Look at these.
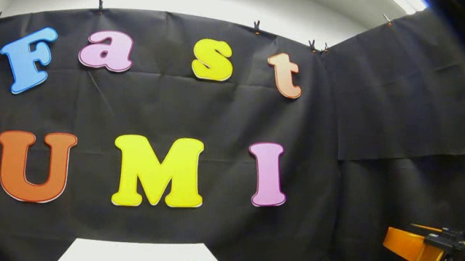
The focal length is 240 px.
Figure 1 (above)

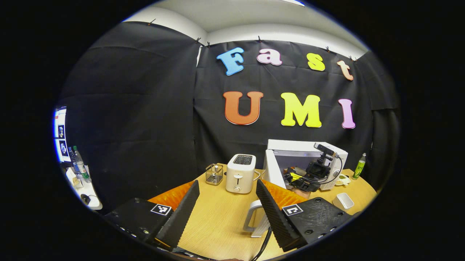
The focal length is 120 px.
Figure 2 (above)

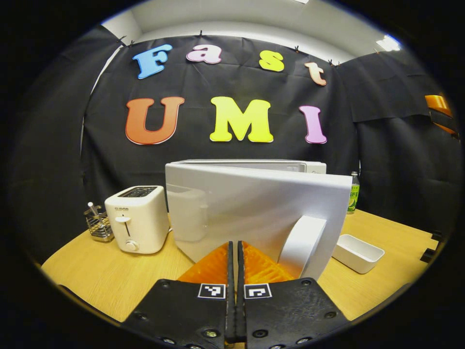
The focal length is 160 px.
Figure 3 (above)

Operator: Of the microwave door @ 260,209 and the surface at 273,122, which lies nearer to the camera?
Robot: the microwave door @ 260,209
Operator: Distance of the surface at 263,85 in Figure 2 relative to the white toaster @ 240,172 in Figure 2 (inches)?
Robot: 28.8 inches
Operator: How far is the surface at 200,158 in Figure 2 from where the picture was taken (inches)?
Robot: 36.4 inches
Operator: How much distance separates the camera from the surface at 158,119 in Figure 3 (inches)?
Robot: 25.6 inches
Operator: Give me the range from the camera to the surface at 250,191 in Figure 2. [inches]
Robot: 18.6 inches
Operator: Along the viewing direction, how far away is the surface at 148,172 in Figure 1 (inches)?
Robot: 29.9 inches
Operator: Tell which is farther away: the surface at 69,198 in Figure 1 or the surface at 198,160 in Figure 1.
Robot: the surface at 198,160 in Figure 1
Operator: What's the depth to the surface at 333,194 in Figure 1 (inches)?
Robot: 41.2 inches
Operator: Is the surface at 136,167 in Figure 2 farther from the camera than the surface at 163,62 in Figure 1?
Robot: no
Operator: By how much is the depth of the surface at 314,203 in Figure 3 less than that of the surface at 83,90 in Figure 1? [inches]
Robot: 23.8 inches
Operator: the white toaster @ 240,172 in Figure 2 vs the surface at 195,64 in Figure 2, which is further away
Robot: the surface at 195,64 in Figure 2
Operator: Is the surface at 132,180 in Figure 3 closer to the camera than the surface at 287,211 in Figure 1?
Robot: yes
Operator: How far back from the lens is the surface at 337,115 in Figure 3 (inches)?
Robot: 32.7 inches
